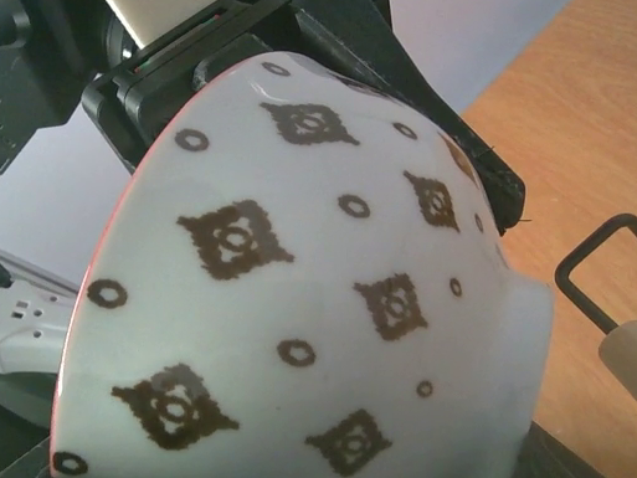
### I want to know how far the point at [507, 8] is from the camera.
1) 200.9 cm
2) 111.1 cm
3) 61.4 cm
3)

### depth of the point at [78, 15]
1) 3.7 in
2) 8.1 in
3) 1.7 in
2)

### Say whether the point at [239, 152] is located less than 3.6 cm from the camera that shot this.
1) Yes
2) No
2)

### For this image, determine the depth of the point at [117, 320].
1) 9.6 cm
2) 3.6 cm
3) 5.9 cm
3)

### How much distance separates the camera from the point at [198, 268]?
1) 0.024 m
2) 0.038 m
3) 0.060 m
3)

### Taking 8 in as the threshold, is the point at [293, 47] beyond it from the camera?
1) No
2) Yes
1)

